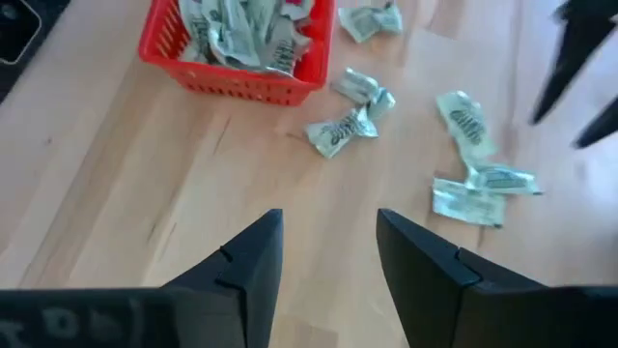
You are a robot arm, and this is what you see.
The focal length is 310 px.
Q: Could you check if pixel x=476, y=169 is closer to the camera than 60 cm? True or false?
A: true
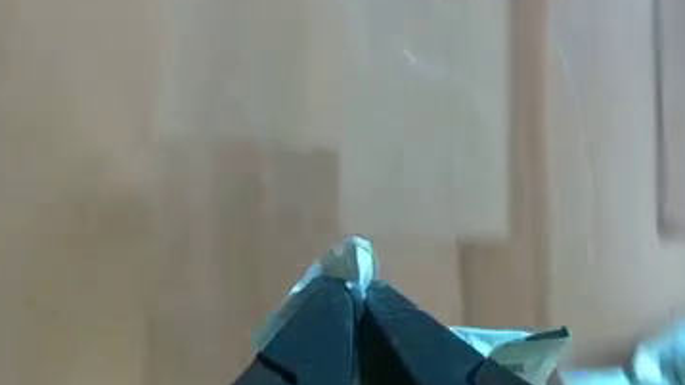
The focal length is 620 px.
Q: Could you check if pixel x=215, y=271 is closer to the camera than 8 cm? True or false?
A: false
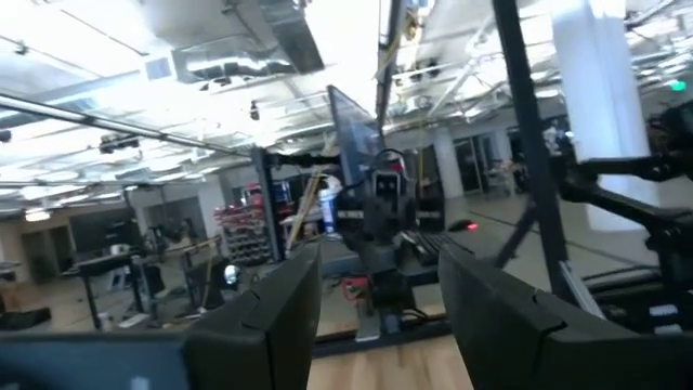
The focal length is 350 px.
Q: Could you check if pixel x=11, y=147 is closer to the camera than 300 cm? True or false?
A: false
